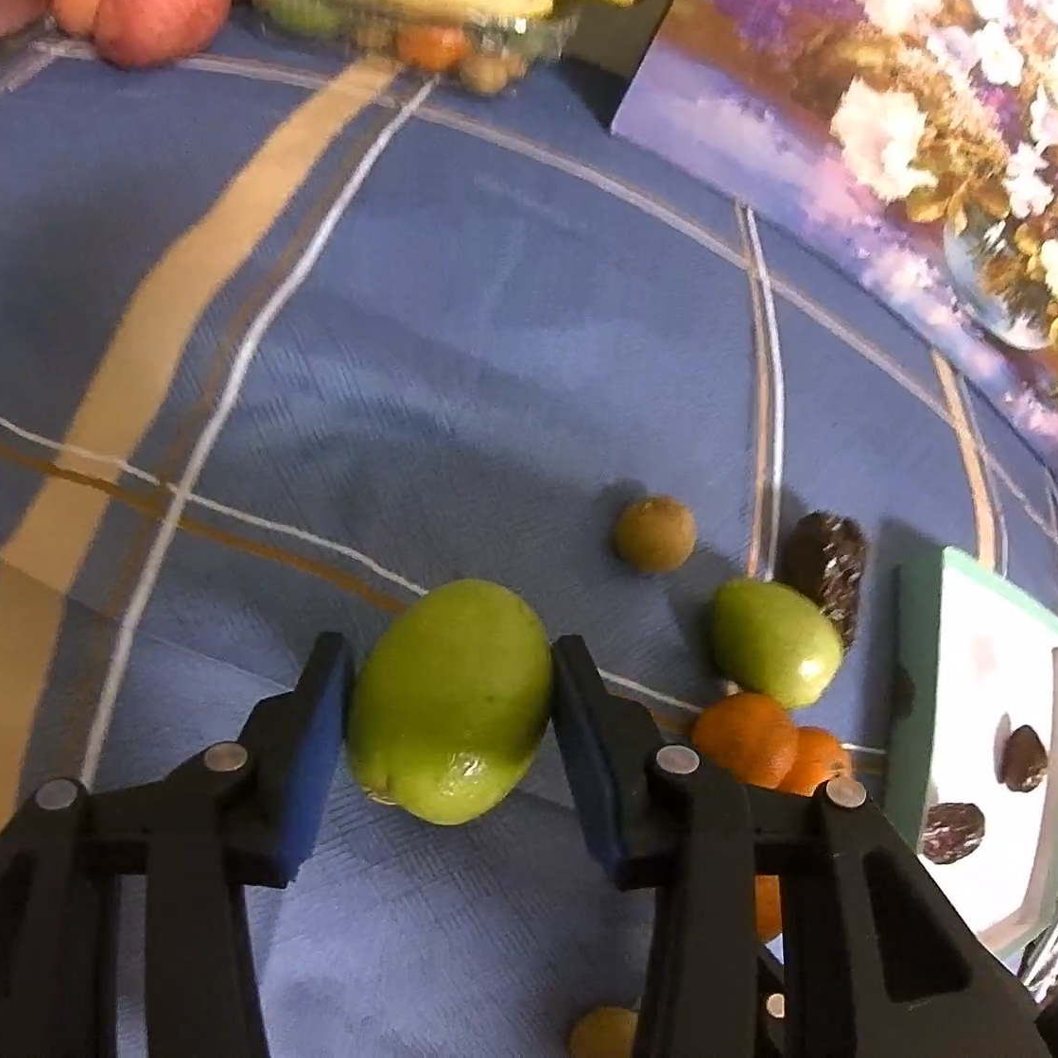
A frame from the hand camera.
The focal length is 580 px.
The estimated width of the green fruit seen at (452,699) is 1.5 in.
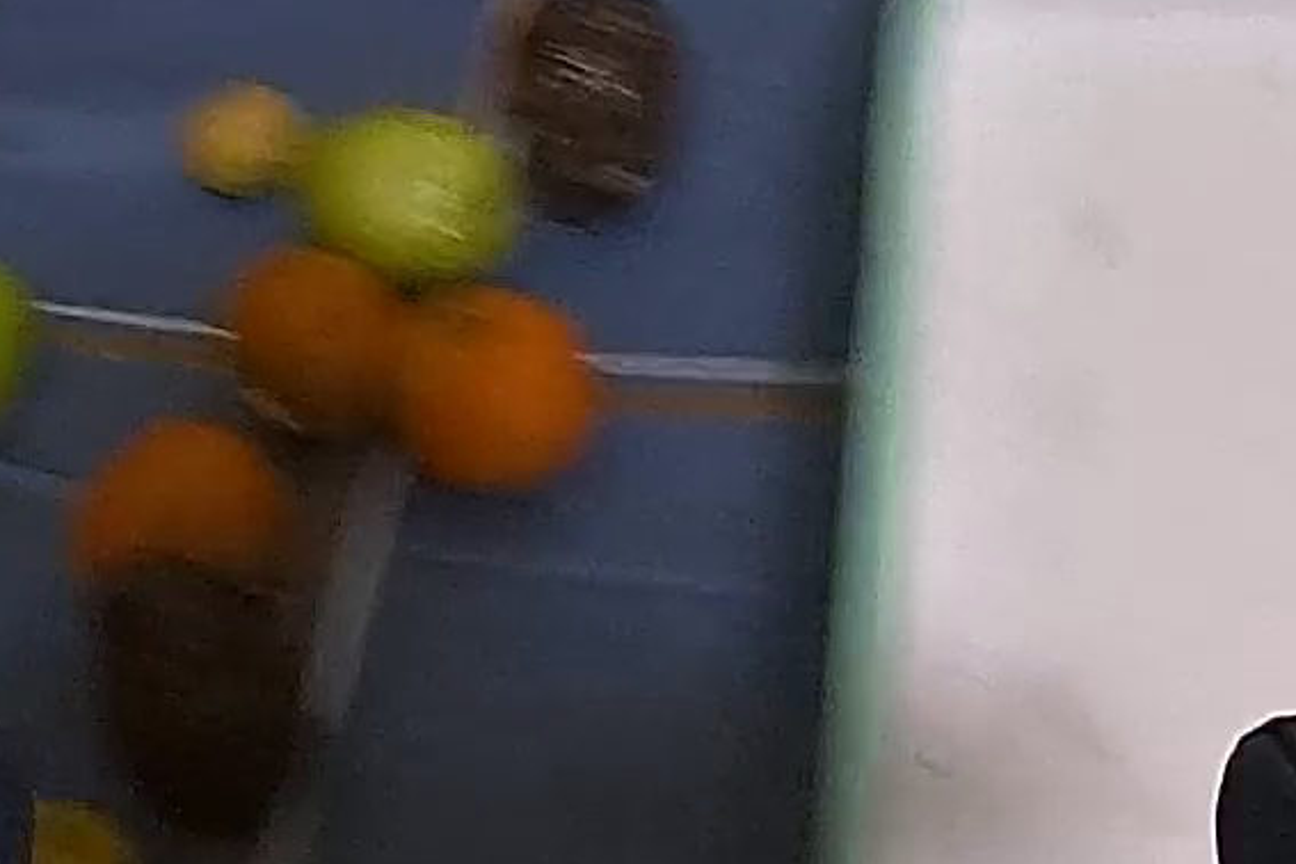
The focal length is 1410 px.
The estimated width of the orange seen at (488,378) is 1.5 in.
